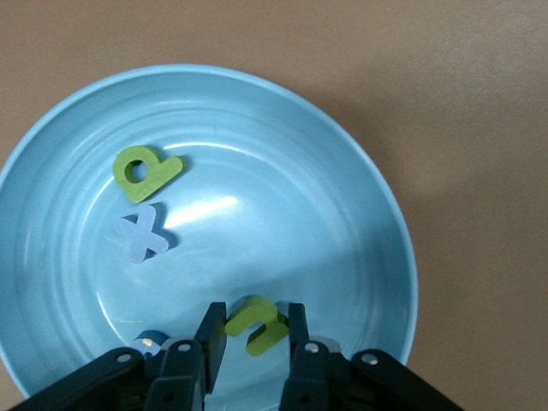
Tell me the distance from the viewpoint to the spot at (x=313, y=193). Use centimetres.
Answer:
15.4
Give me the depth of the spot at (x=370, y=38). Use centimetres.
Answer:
14.9
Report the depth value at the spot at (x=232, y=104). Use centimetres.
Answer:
14.4
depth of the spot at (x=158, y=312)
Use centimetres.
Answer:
17.3
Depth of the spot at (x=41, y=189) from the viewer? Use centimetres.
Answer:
15.8
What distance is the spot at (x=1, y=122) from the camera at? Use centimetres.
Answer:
17.2
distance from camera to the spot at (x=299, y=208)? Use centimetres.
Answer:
15.8
